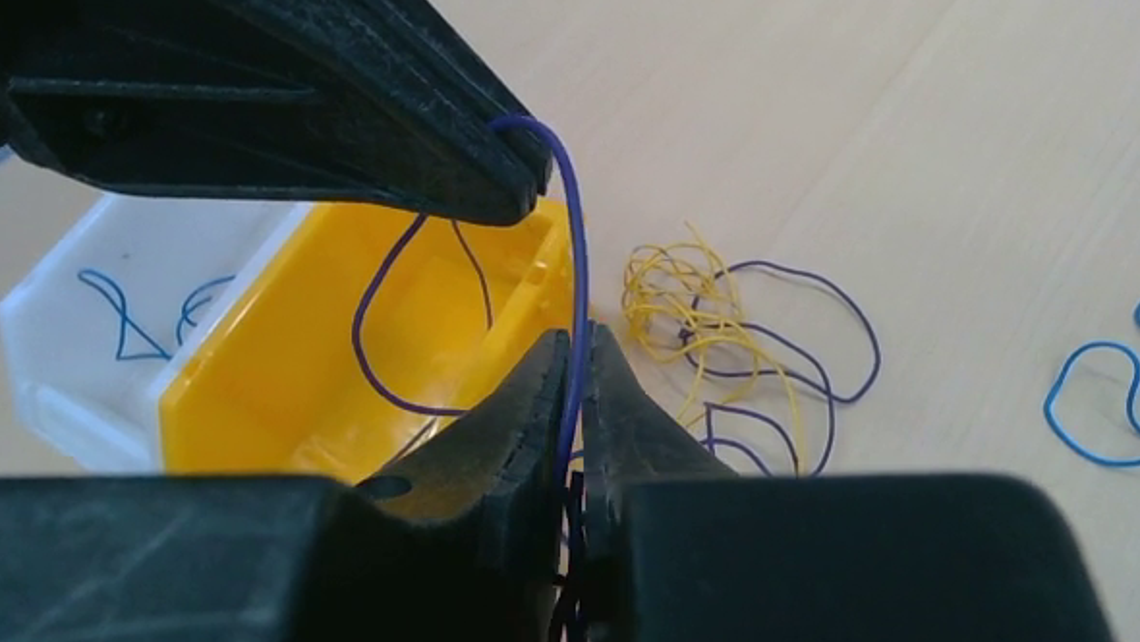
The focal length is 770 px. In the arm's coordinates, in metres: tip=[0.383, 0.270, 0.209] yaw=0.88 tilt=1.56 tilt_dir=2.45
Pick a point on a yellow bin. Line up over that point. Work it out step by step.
Yellow bin: pixel (271, 395)
Going straight down, the gripper lands at: (692, 595)
Offset right in the picture ≈ -0.171 m
Offset up in the picture ≈ 0.080 m
Picture right, in the arm's axes = (cos(yaw), sin(yaw)) = (cos(0.88), sin(0.88)) = (0.637, 0.771)
Picture up, in the arm's axes = (-sin(yaw), cos(yaw)) = (-0.771, 0.637)
Move = offset right * picture right + offset up * picture up = -0.171 * (0.637, 0.771) + 0.080 * (-0.771, 0.637) = (-0.171, -0.081) m
Goal = tip + move = (0.383, 0.270) + (-0.171, -0.081) = (0.212, 0.189) m
Distance to move = sqrt((-0.171)^2 + (-0.081)^2) = 0.189 m
Lined up already (within 0.02 m)? 0.189 >= 0.02, so no
